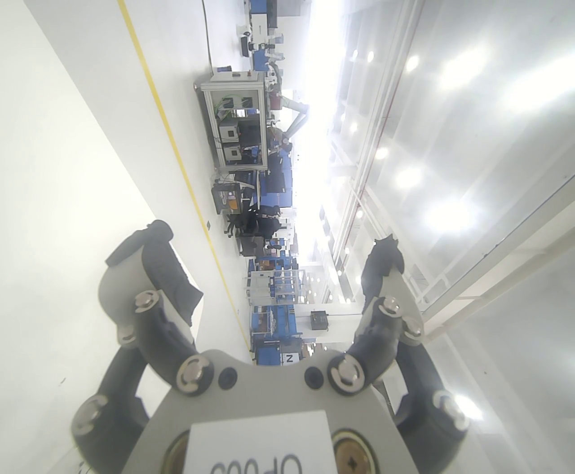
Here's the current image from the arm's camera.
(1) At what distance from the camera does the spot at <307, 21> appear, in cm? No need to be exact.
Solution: 503 centimeters
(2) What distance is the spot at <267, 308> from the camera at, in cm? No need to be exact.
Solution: 665 centimeters
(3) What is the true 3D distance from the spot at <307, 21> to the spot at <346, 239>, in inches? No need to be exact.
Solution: 254 inches
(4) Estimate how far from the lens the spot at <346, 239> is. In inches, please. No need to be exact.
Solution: 305 inches
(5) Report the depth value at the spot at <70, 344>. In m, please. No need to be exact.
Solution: 0.33 meters
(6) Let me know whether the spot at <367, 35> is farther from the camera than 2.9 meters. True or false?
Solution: True
